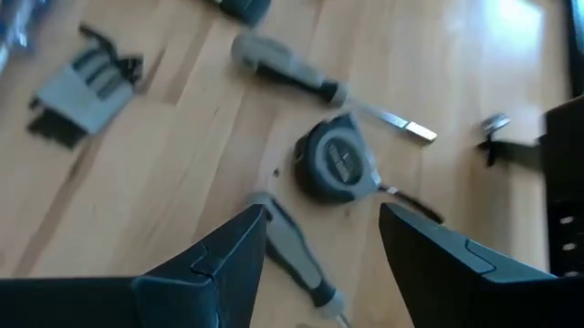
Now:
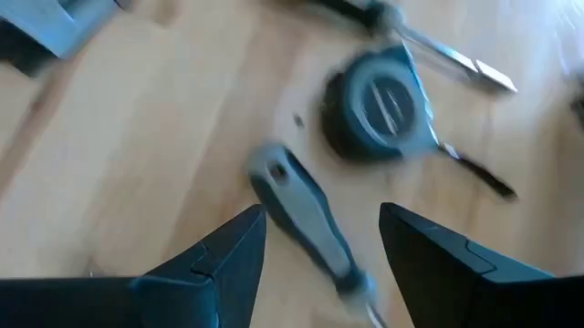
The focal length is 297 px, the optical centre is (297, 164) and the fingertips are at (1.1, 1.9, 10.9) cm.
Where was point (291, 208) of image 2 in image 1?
[276, 239]
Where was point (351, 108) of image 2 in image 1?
[315, 163]
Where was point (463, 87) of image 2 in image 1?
[399, 140]
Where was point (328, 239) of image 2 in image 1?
[305, 263]
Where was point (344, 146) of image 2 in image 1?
[312, 190]
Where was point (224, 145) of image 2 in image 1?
[221, 194]
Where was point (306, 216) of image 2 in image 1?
[287, 245]
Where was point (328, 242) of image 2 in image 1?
[305, 266]
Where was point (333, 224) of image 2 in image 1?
[308, 251]
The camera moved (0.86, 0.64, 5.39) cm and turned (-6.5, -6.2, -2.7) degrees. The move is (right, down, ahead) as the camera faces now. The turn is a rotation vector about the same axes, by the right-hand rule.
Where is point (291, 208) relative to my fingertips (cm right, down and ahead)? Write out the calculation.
Match in image 1: (276, 239)
Lens distortion: small, but the parallax is too slight for a reliable depth
Estimated depth ≈ 14.3 cm
Right of the camera = (x − centre x) × depth / focal length = (291 − 297) × 14.3 / 297 = -0.3 cm
Down from the camera = (y − centre y) × depth / focal length = (208 − 164) × 14.3 / 297 = 2.1 cm
Offset = (right, down, depth) − fingertips = (-0.3, 2.1, 14.3) − (1.1, 1.9, 10.9) = (-1.4, 0.2, 3.4) cm
Is that point where the fingertips would close? no
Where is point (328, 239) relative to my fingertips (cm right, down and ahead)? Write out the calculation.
Match in image 1: (305, 263)
Lens distortion: small, but the parallax is too slight for a reliable depth
Estimated depth ≈ 14.9 cm
Right of the camera = (x − centre x) × depth / focal length = (328 − 297) × 14.9 / 297 = 1.6 cm
Down from the camera = (y − centre y) × depth / focal length = (239 − 164) × 14.9 / 297 = 3.8 cm
Offset = (right, down, depth) − fingertips = (1.6, 3.8, 14.9) − (1.1, 1.9, 10.9) = (0.5, 1.9, 4.0) cm
Is that point where the fingertips would close? no
